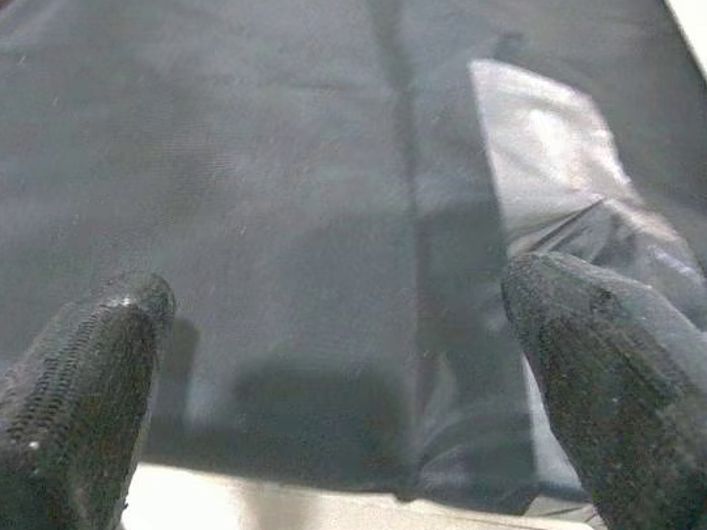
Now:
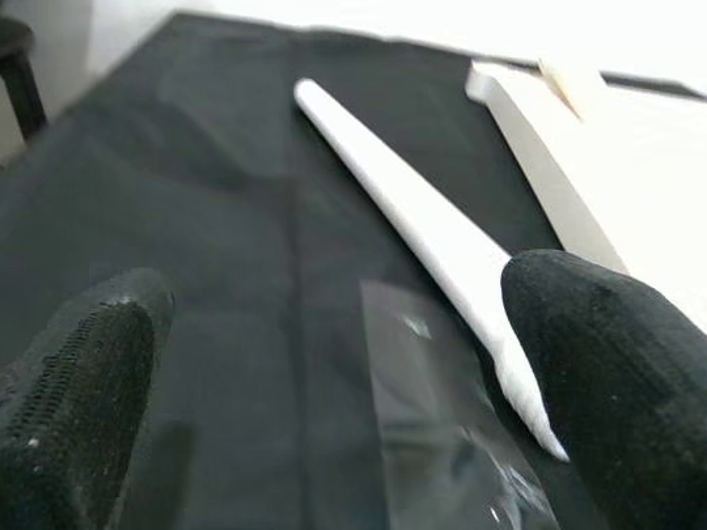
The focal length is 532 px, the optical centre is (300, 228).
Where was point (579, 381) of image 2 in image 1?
on the gripper
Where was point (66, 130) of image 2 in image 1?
out of view
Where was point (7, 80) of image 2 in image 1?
out of view
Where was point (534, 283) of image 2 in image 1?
on the gripper
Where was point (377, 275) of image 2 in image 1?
[490, 55]
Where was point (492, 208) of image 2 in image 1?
[628, 0]
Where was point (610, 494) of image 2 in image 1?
on the gripper
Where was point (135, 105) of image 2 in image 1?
out of view
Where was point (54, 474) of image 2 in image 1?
on the gripper
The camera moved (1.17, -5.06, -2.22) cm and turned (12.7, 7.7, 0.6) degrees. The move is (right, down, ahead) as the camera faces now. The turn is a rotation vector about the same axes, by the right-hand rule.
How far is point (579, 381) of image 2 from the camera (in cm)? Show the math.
Match in image 1: it moves with the camera, so can't triangulate
Estimated depth ≈ 7.7 cm
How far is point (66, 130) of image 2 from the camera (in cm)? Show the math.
Match in image 1: out of view, so can't triangulate
Estimated depth ≈ 38.2 cm
